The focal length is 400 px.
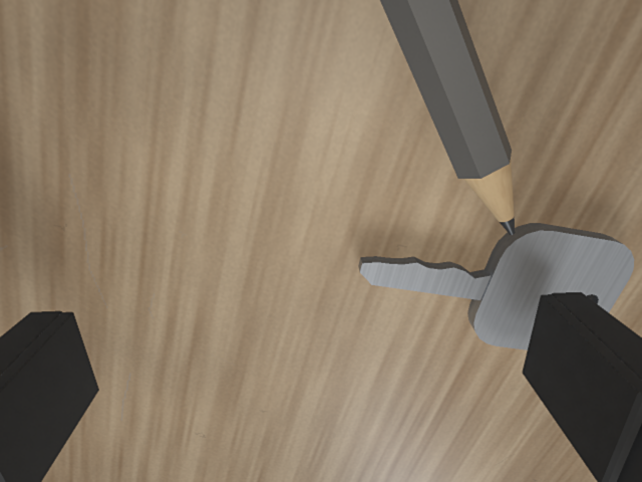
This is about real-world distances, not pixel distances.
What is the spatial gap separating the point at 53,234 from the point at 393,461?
98 millimetres

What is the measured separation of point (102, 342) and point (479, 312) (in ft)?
0.264

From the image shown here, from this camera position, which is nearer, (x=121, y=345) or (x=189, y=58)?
(x=189, y=58)

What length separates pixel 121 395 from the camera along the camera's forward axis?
0.304 ft

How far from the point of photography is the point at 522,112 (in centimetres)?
6.8

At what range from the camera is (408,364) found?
0.092m

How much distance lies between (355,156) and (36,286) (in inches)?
2.67

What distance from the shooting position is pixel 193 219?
7.4 centimetres

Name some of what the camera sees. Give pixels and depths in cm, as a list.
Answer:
- key [517,277]: 7.8 cm

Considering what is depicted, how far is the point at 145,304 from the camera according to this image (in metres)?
0.082

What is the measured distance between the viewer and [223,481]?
0.354 ft

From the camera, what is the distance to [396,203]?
0.074 m

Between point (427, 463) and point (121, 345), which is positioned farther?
point (427, 463)

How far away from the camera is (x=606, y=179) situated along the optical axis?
2.90 inches

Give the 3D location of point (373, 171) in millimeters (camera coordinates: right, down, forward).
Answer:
(9, -13, 71)

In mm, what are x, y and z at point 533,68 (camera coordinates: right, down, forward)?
(35, -28, 65)

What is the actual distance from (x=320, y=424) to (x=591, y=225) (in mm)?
75

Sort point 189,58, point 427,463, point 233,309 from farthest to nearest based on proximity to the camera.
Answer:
point 427,463
point 233,309
point 189,58
